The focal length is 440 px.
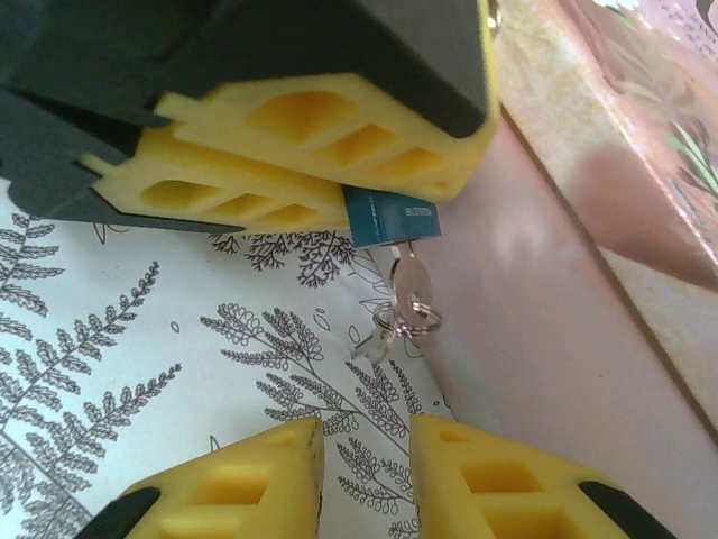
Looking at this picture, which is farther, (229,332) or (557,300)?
(229,332)

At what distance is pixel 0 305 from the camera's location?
9.9 centimetres

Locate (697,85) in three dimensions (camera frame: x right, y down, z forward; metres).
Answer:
(0.066, -0.036, 0.086)

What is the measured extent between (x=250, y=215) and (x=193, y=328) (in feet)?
0.16

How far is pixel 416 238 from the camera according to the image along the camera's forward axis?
0.09 meters

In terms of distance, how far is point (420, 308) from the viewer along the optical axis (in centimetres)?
9.2

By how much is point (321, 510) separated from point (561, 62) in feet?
0.36

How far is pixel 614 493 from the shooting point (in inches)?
2.38

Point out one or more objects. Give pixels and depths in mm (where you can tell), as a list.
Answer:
- ring (395, 321)
- silvery key (412, 281): 92 mm
- small teal padlock (389, 215): 80 mm

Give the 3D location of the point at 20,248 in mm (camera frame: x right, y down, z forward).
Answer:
(-83, -5, 106)

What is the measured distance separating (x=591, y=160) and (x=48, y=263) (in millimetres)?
122

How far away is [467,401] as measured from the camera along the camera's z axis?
0.405ft

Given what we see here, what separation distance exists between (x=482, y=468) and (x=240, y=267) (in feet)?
0.27

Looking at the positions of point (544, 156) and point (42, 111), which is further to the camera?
point (544, 156)

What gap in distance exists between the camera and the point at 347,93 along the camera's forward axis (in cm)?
4.4

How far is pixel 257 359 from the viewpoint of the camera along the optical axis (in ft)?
0.38

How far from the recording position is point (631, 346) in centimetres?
7.8

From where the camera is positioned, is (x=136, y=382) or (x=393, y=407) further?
(x=393, y=407)
